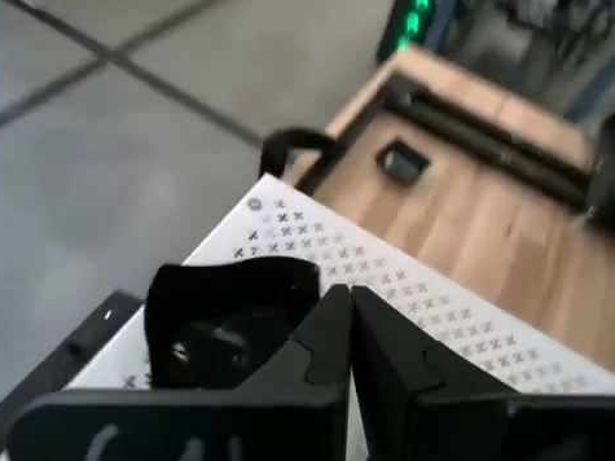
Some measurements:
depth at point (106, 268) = 1.27 m.
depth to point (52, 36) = 1.78 m.
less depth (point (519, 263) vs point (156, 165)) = Point (519, 263).
